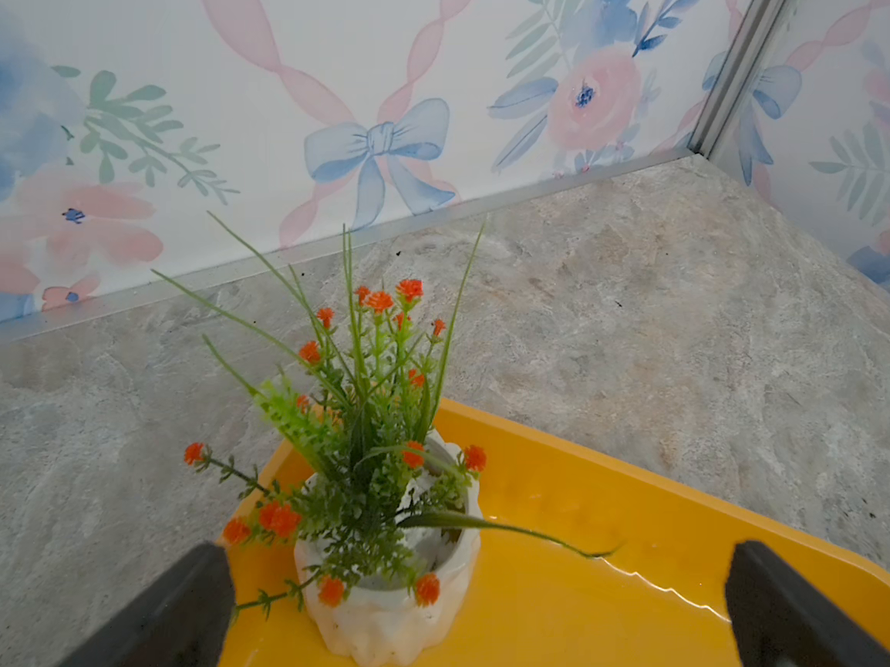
(1) Tool tip moves 5 centimetres along its heading. Still short of the red-blossomed pot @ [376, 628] afterwards? Return a boolean.
Solution: true
(2) How far ahead of the fingertips is the potted gypsophila, measured along the gripper's pointing direction? In centimetres, please.
Solution: 7.1 centimetres
(3) Side of the potted gypsophila with respect to the end effector: left or right?
Solution: left
(4) what in-plane offset gets the end effector aligned with the red-blossomed pot in the wrist cam view
In centimetres, please.
Solution: 4.7 centimetres to the left, 14.8 centimetres down
